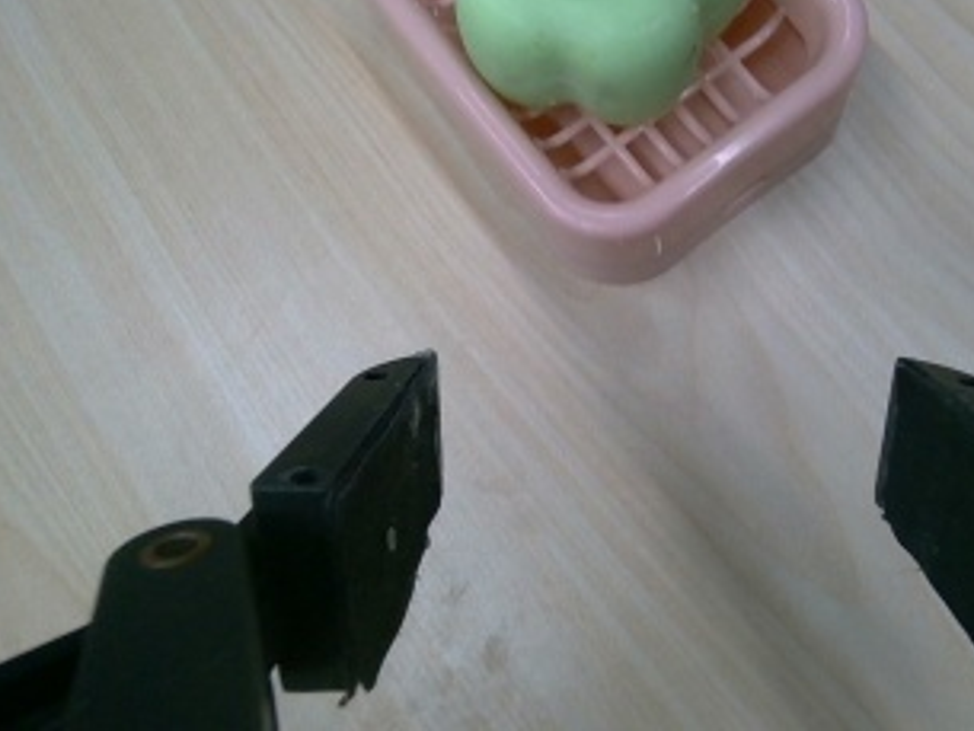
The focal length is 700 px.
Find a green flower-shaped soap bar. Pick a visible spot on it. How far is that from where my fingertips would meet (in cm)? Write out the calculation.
Where the fingertips would meet: pixel (647, 388), depth ≈ 11.2 cm
Green flower-shaped soap bar: pixel (585, 36), depth ≈ 13.6 cm
Forward = object depth - fingertip depth = 13.6 - 11.2 = 2.4 cm
Right of the fingertips ≈ -1.0 cm
Down from the fingertips ≈ -6.8 cm
Straight-line distance = √(forward² + right² + down²) = √(2.4² + (-1.0)² + (-6.8)²) = 7.3 cm
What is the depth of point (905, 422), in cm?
9.3
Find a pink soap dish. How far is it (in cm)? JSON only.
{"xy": [793, 33], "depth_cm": 16.3}
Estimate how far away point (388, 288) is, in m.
0.18
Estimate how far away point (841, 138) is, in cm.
17.9
